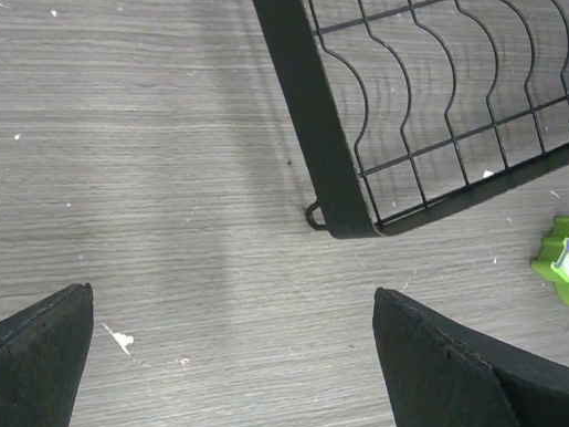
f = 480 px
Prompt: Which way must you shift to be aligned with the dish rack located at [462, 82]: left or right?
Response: Right

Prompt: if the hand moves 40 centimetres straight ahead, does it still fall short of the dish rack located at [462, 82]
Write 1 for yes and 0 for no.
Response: 0

